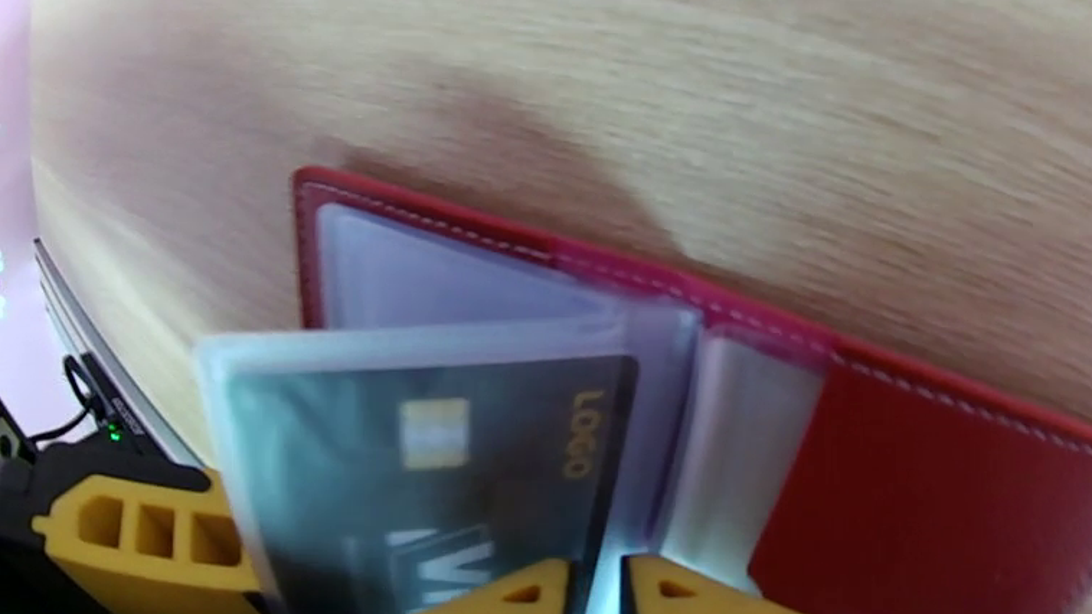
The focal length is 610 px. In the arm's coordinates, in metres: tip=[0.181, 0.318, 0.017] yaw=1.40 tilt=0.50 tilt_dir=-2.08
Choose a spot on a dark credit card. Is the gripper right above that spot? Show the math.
Dark credit card: at (428, 474)
Spot straight below the gripper: (618, 566)
Error right in the picture ≈ -0.020 m
Error up in the picture ≈ 0.024 m
Picture right, in the arm's axes = (cos(yaw), sin(yaw)) = (cos(1.40), sin(1.40)) = (0.170, 0.985)
Picture up, in the arm's axes = (-sin(yaw), cos(yaw)) = (-0.985, 0.170)
Move = error right × picture right + error up × picture up = -0.020 × (0.170, 0.985) + 0.024 × (-0.985, 0.170) = (-0.027, -0.016) m
Goal = tip + move = (0.181, 0.318) + (-0.027, -0.016) = (0.154, 0.302) m
Length of the move = √((-0.027)² + (-0.016)²) = 0.031 m
Lined up (within 0.02 m)? 0.031 ≥ 0.02, so no
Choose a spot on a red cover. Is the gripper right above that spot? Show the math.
Red cover: at (932, 503)
Spot straight below the gripper: (618, 566)
Error right in the picture ≈ 0.047 m
Error up in the picture ≈ 0.023 m
Picture right, in the arm's axes = (cos(yaw), sin(yaw)) = (cos(1.40), sin(1.40)) = (0.170, 0.985)
Picture up, in the arm's axes = (-sin(yaw), cos(yaw)) = (-0.985, 0.170)
Move = error right × picture right + error up × picture up = 0.047 × (0.170, 0.985) + 0.023 × (-0.985, 0.170) = (-0.015, 0.050) m
Goal = tip + move = (0.181, 0.318) + (-0.015, 0.050) = (0.166, 0.368) m
Length of the move = √((-0.015)² + 0.050²) = 0.052 m
Lined up (within 0.02 m)? 0.052 ≥ 0.02, so no
